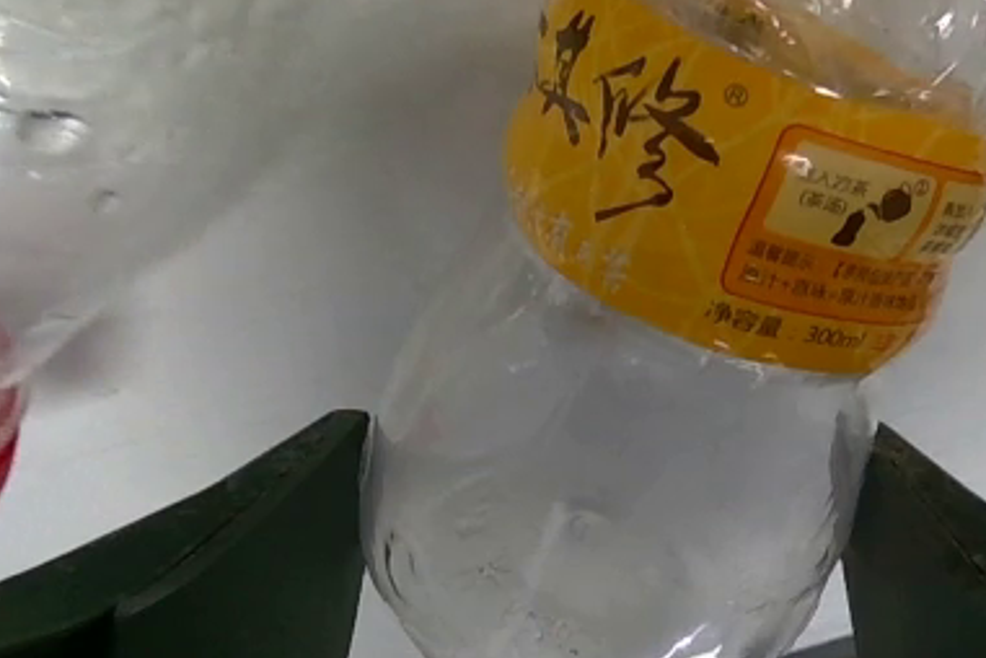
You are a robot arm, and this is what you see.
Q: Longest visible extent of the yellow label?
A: 5.0 cm.
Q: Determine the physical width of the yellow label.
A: 2.8 cm.
